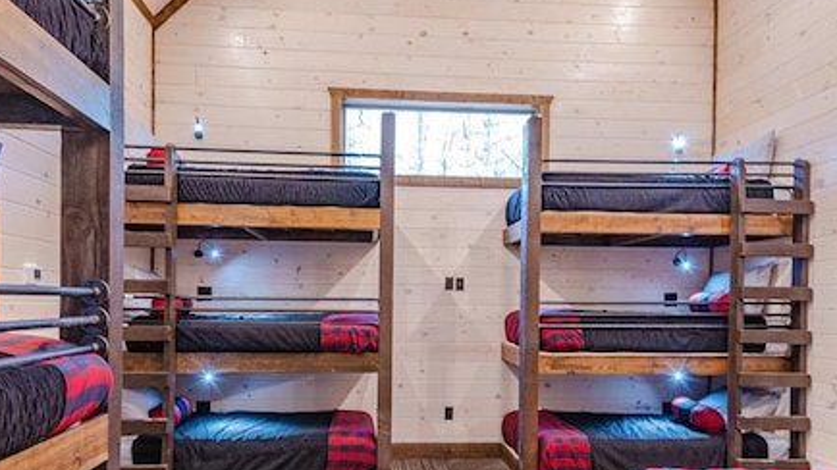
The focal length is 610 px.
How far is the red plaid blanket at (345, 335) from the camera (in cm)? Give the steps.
Edges: (319, 333), (379, 333)
True size ≈ 36.1 cm
Apparent size = 379 - 319 = 60 px
Distance from the camera = focal length × true size / apparent size = 610 × 36.1 / 60 = 367.0 cm
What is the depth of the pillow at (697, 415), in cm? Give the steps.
Edges: (669, 413), (725, 416)
True size ≈ 36.6 cm
Apparent size = √((725 - 669)² + (416 - 413)²) = 56 px
Distance from the camera = focal length × true size / apparent size = 610 × 36.6 / 56 = 398.7 cm
